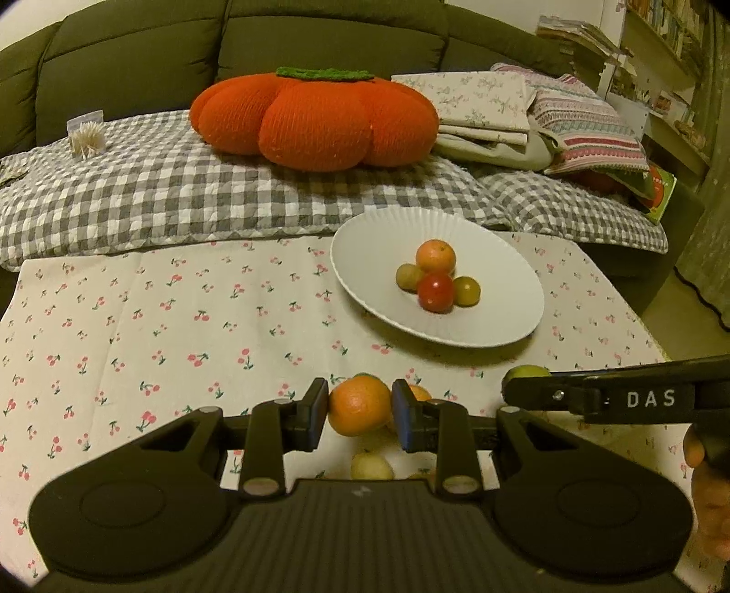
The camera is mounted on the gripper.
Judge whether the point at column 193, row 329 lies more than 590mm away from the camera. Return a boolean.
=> False
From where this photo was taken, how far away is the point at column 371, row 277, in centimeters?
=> 31.7cm.
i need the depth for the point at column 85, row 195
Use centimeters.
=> 29.7cm.
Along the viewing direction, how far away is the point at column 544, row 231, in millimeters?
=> 446mm.
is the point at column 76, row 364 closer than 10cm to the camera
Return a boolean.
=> False
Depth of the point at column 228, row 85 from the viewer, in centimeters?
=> 36.1cm.
